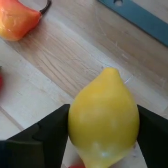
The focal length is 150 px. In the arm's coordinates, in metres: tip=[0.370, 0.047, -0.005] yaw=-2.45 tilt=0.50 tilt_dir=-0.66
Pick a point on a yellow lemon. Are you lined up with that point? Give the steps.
Yellow lemon: pixel (103, 117)
Going straight down, the gripper lands at: (101, 110)
Error right in the picture ≈ 0.002 m
Error up in the picture ≈ -0.003 m
Picture right, in the arm's axes = (cos(yaw), sin(yaw)) = (cos(-2.45), sin(-2.45)) = (-0.770, -0.638)
Picture up, in the arm's axes = (-sin(yaw), cos(yaw)) = (0.638, -0.770)
Move = error right × picture right + error up × picture up = 0.002 × (-0.770, -0.638) + (-0.003) × (0.638, -0.770) = (-0.003, 0.001) m
New position = tip + move = (0.370, 0.047) + (-0.003, 0.001) = (0.367, 0.048) m
Length of the move = √((-0.003)² + 0.001²) = 0.003 m
Lined up (within 0.02 m)? 0.003 < 0.02, so yes
